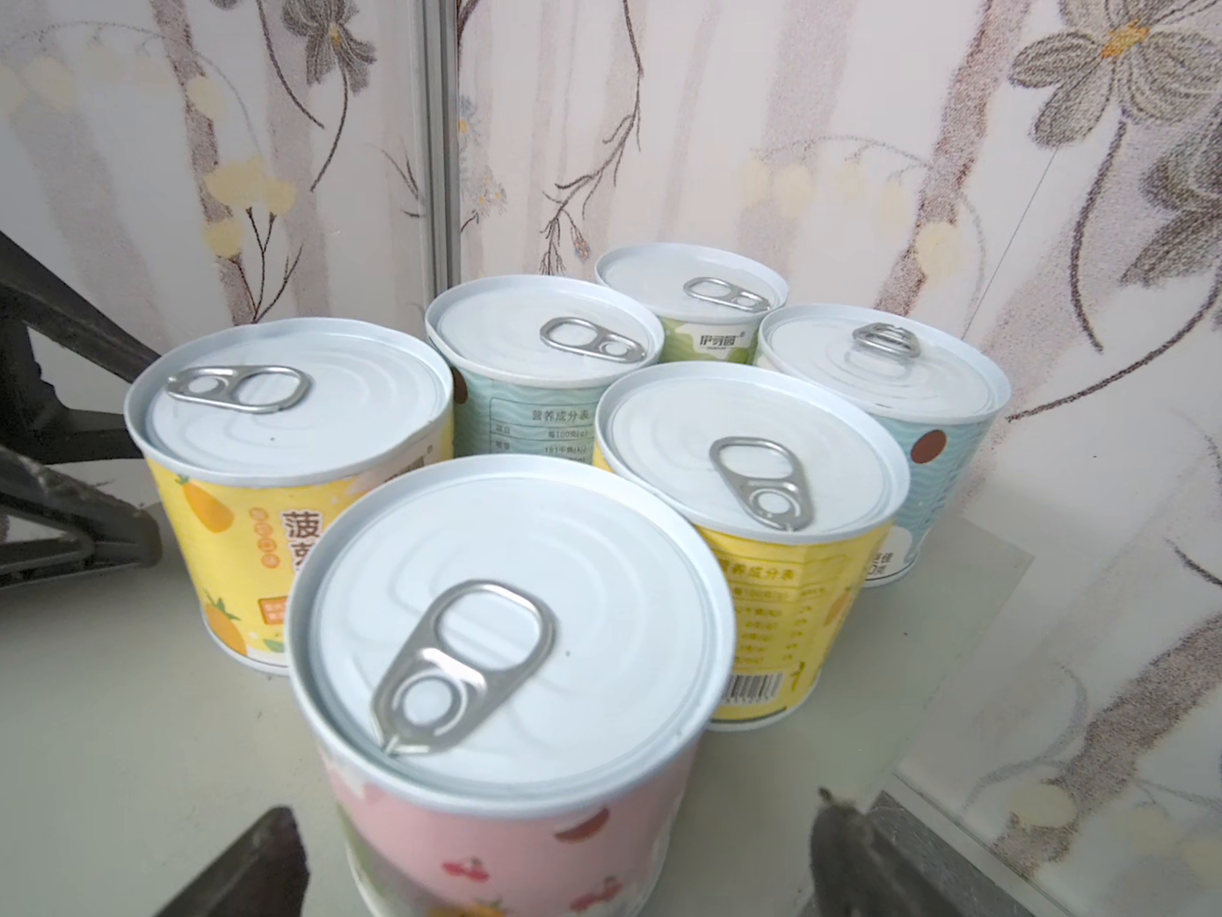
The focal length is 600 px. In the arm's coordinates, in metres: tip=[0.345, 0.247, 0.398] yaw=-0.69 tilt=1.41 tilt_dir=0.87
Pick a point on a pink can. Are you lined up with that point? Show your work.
Pink can: at (513, 608)
Spot straight below the gripper: (551, 843)
Gap right in the picture ≈ -0.008 m
Gap up in the picture ≈ 0.027 m
Picture right, in the arm's axes = (cos(yaw), sin(yaw)) = (cos(-0.69), sin(-0.69)) = (0.771, -0.637)
Picture up, in the arm's axes = (-sin(yaw), cos(yaw)) = (0.637, 0.771)
Move = gap right · picture right + gap up · picture up = -0.008 · (0.771, -0.637) + 0.027 · (0.637, 0.771) = (0.011, 0.026) m
New position = tip + move = (0.345, 0.247) + (0.011, 0.026) = (0.356, 0.273) m
Length of the move = √(0.011² + 0.026²) = 0.028 m
Lined up (within 0.02 m)? 0.028 ≥ 0.02, so no
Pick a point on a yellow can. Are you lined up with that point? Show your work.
Yellow can: at (772, 462)
Spot straight below the gripper: (551, 843)
Gap right in the picture ≈ 0.051 m
Gap up in the picture ≈ 0.075 m
Picture right, in the arm's axes = (cos(yaw), sin(yaw)) = (cos(-0.69), sin(-0.69)) = (0.771, -0.637)
Picture up, in the arm's axes = (-sin(yaw), cos(yaw)) = (0.637, 0.771)
Move = gap right · picture right + gap up · picture up = 0.051 · (0.771, -0.637) + 0.075 · (0.637, 0.771) = (0.087, 0.025) m
New position = tip + move = (0.345, 0.247) + (0.087, 0.025) = (0.432, 0.272) m
Length of the move = √(0.087² + 0.025²) = 0.091 m
Lined up (within 0.02 m)? 0.091 ≥ 0.02, so no
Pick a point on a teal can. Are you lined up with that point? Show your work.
Teal can: at (537, 341)
Spot straight below the gripper: (551, 843)
Gap right in the picture ≈ -0.007 m
Gap up in the picture ≈ 0.132 m
Picture right, in the arm's axes = (cos(yaw), sin(yaw)) = (cos(-0.69), sin(-0.69)) = (0.771, -0.637)
Picture up, in the arm's axes = (-sin(yaw), cos(yaw)) = (0.637, 0.771)
Move = gap right · picture right + gap up · picture up = -0.007 · (0.771, -0.637) + 0.132 · (0.637, 0.771) = (0.079, 0.106) m
New position = tip + move = (0.345, 0.247) + (0.079, 0.106) = (0.424, 0.353) m
Length of the move = √(0.079² + 0.106²) = 0.132 m
Lined up (within 0.02 m)? 0.132 ≥ 0.02, so no
